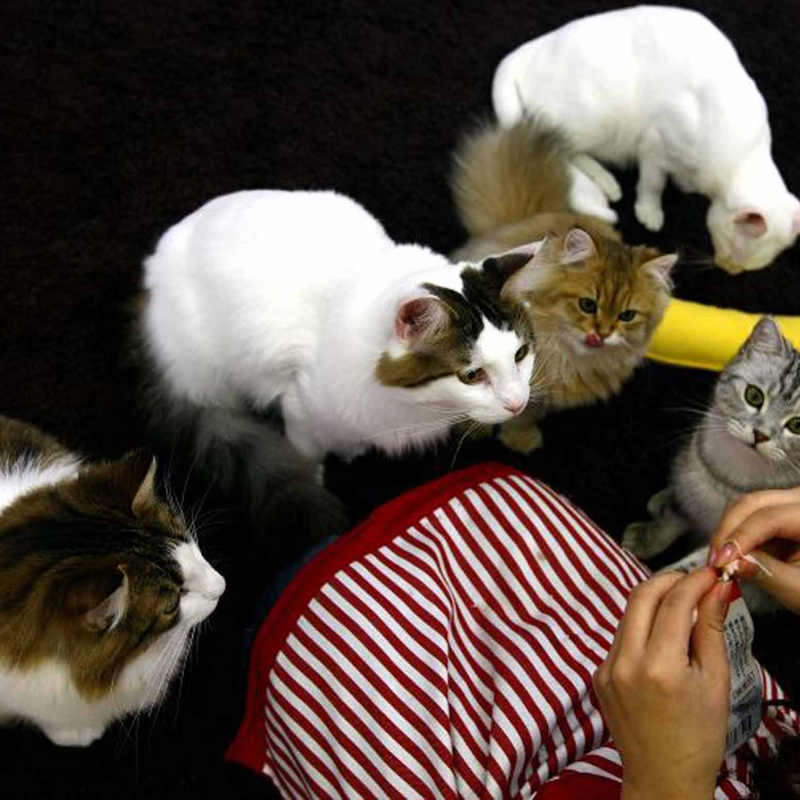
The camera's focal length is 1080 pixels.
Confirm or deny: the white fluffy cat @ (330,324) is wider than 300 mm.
No.
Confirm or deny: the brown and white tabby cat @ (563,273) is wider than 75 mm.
Yes.
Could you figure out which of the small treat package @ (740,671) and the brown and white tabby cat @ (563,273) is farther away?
The brown and white tabby cat.
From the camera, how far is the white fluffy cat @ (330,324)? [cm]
93.3 cm.
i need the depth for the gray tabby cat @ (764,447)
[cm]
91.6 cm.
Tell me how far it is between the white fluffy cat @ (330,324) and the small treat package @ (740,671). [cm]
43.8 cm.
